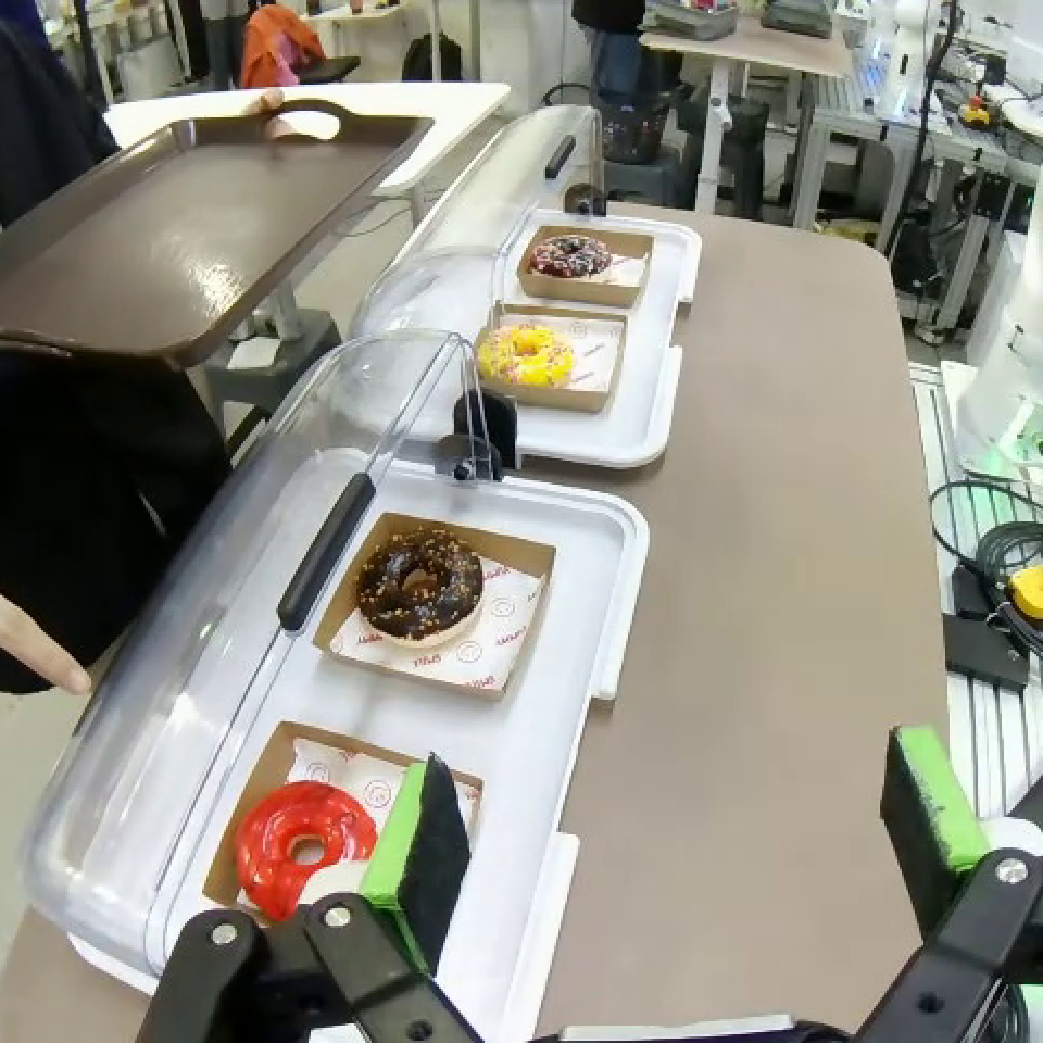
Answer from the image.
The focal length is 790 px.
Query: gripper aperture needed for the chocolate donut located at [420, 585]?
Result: around 9.1 centimetres
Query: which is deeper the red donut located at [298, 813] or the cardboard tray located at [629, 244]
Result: the cardboard tray
